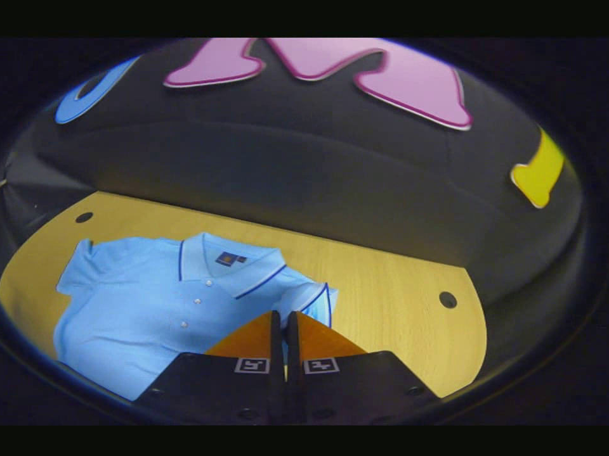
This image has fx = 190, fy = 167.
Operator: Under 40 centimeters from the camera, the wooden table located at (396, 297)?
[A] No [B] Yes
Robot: B
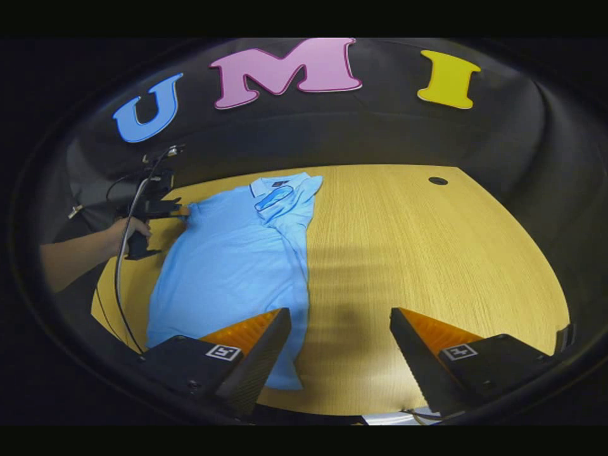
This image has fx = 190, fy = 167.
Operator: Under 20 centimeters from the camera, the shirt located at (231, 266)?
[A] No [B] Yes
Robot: A
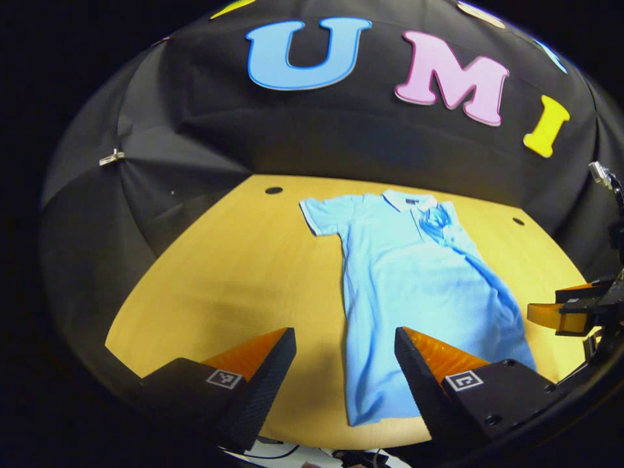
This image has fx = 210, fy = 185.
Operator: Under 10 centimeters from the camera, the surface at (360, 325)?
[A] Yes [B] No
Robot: B
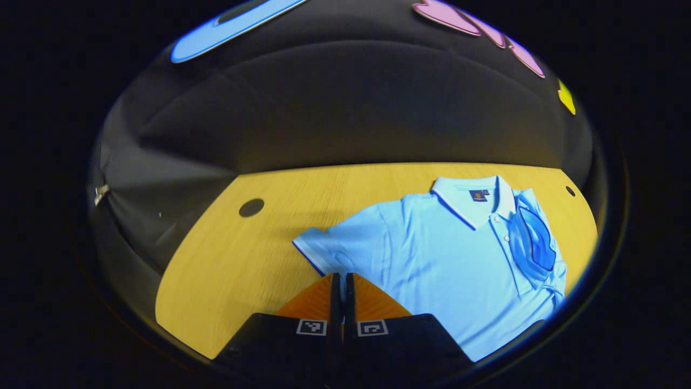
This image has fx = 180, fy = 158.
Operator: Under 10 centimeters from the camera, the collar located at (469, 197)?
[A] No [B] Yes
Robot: A
